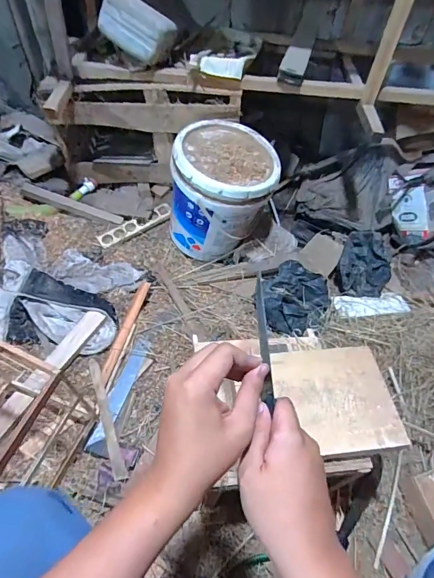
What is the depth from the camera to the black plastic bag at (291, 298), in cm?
110.2
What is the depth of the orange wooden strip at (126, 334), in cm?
100.9
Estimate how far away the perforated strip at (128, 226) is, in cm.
125.7
